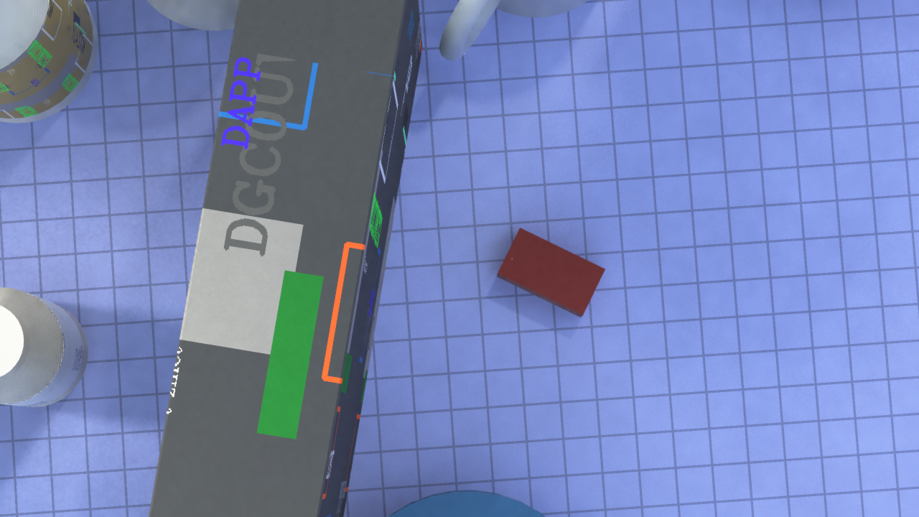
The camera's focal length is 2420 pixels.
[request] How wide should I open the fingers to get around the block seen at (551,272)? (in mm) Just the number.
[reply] 23
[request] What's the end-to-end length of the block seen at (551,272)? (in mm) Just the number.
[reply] 40
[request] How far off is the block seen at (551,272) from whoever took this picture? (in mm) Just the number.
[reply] 1027
